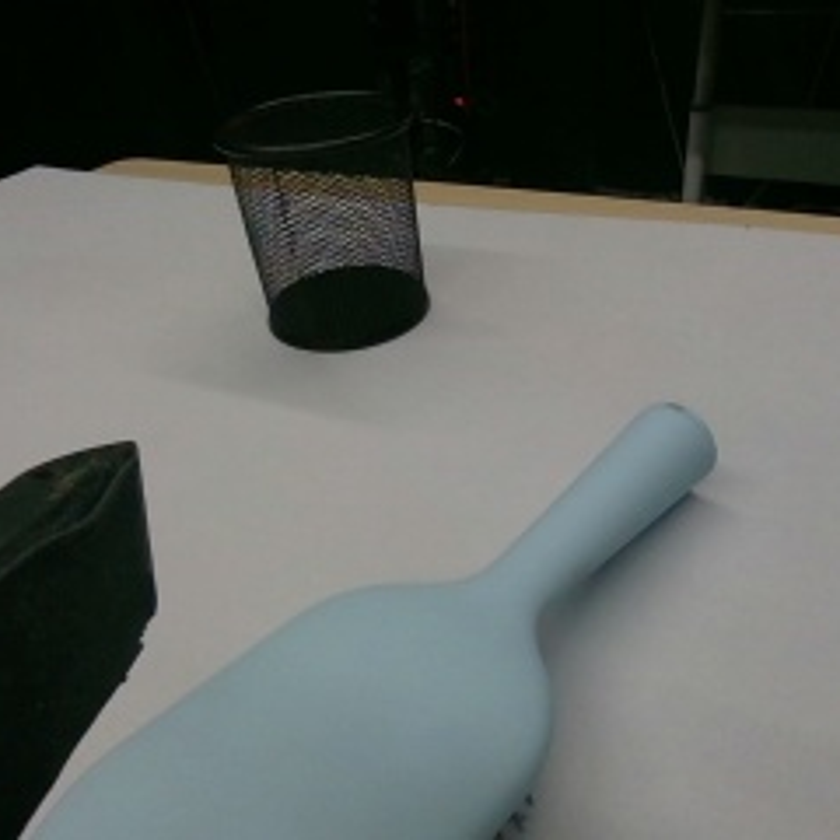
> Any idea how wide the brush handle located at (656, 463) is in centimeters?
2.2
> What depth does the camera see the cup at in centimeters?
30.6
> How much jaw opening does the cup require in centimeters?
7.7
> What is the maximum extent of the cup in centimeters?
12.5
